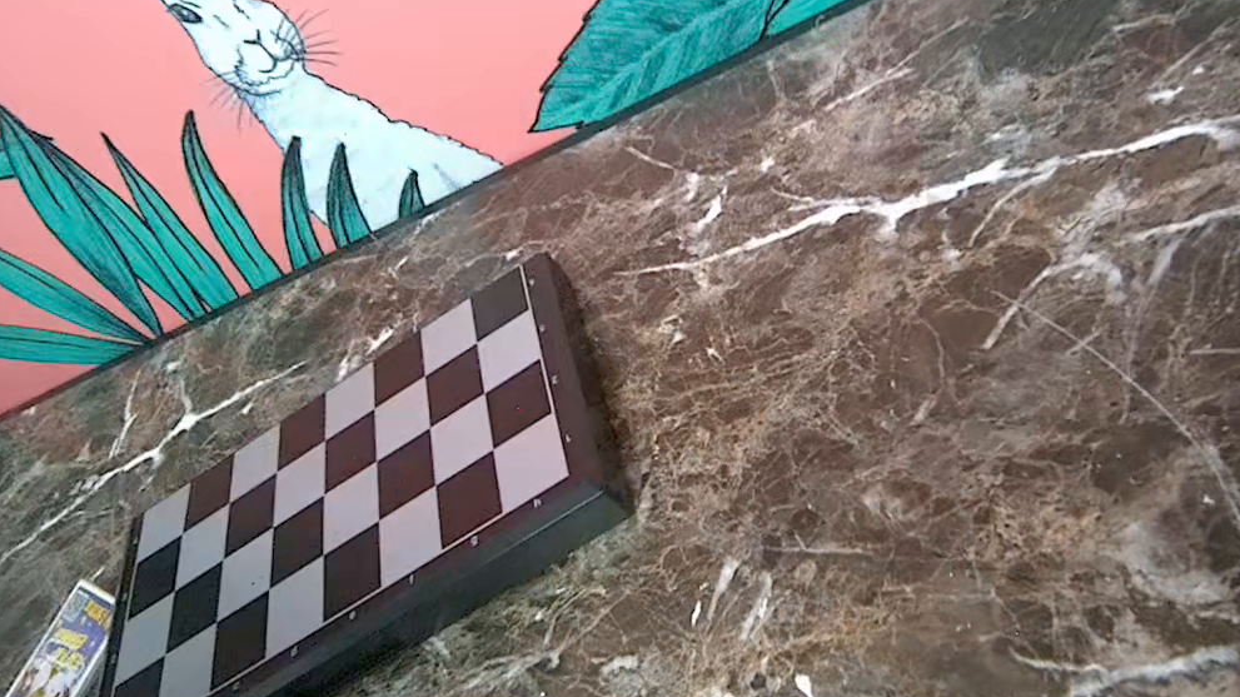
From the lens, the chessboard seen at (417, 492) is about 38.3 centimeters away.
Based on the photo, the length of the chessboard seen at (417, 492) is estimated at 28.1 centimeters.
